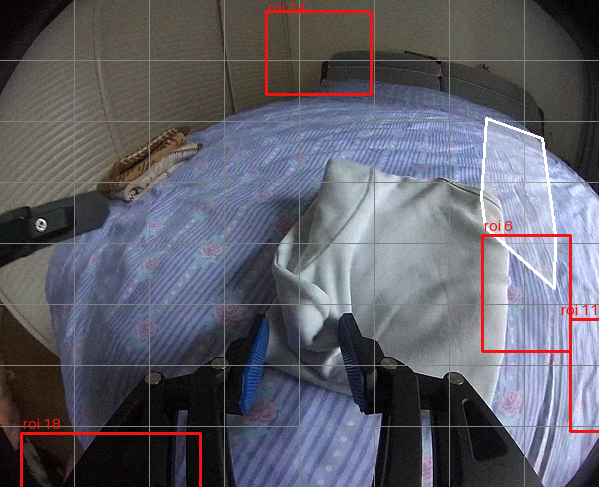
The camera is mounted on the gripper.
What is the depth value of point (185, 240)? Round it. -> About 0.21 m.
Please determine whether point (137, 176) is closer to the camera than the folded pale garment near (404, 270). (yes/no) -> No
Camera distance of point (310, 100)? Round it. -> Its depth is about 0.90 m.
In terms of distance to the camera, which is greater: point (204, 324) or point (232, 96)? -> point (232, 96)
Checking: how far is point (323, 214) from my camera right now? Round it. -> Somewhere near 0.17 m.
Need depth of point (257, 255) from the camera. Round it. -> 0.19 m.
